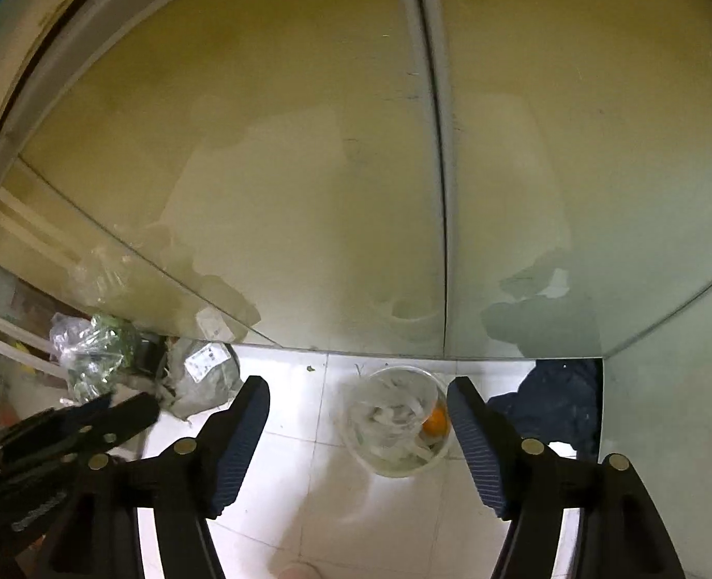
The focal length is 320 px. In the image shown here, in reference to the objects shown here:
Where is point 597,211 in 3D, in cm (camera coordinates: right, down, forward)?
(13.4, -4.5, 13.6)

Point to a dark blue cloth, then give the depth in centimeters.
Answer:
[550, 401], 49.8 centimeters

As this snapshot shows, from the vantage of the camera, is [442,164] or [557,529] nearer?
[557,529]

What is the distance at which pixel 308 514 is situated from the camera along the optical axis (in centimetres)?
53.4

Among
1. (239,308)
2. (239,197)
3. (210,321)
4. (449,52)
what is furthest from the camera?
(210,321)

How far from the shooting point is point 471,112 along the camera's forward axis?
0.348 ft

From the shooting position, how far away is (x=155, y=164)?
0.491ft

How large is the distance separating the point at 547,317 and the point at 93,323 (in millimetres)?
856

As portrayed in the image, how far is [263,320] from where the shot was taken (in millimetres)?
454

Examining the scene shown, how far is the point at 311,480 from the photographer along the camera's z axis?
56.7 centimetres

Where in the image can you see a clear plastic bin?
(398,422)

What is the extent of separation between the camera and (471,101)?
0.332 ft

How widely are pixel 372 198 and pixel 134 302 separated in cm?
49.9

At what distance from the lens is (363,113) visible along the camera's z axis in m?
0.116

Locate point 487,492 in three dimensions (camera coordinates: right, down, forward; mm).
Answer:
(36, 54, 68)

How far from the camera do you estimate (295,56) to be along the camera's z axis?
3.61 inches

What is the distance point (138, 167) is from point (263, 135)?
9.2cm

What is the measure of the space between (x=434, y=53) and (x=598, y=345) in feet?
1.561

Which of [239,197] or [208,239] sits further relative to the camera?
[208,239]
